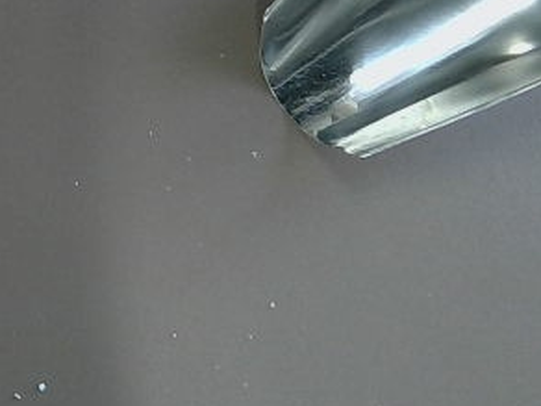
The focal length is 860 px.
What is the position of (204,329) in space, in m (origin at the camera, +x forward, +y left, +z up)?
(0.362, 0.028, -0.052)

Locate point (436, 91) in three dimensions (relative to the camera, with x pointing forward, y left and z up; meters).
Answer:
(0.339, -0.064, 0.043)

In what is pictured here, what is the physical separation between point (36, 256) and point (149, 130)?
0.07 meters

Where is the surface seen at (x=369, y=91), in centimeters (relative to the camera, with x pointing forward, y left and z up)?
(34.0, -3.9, 4.4)

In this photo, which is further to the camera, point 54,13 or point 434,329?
point 434,329

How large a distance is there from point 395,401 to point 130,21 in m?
0.19

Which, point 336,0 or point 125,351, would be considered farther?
point 125,351

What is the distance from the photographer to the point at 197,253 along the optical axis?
1.177 feet

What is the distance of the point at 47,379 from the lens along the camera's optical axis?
358mm

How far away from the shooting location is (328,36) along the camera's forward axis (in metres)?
0.33

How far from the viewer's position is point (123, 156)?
352 mm

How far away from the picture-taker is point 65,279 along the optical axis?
355mm

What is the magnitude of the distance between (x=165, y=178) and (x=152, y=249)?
0.098ft

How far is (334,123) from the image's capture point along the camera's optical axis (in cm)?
34.7

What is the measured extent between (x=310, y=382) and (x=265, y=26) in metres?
0.15

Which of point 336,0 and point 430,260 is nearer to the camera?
point 336,0

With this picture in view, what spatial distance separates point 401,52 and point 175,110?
9.4 centimetres

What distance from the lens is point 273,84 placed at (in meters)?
0.35

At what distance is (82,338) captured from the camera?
358 millimetres

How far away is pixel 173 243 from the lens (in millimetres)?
357

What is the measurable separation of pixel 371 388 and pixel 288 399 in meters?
0.04
